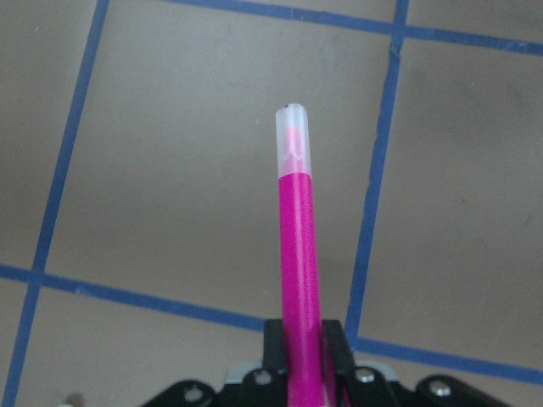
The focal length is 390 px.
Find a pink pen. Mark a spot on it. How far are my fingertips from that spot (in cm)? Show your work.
Where the fingertips would meet: at (302, 345), depth: about 16.0 cm
Pink pen: at (299, 248), depth: about 15.8 cm
Ahead = object depth - fingertip depth = 15.8 - 16.0 = -0.2 cm
Right of the fingertips: about -0.1 cm
Down from the fingertips: about -4.0 cm
Total distance = sqrt(ahead^2 + right^2 + down^2) = sqrt((-0.2)^2 + (-0.1)^2 + (-4.0)^2) = 4.0 cm
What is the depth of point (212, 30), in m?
0.316
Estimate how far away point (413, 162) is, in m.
0.296
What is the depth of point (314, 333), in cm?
14.7
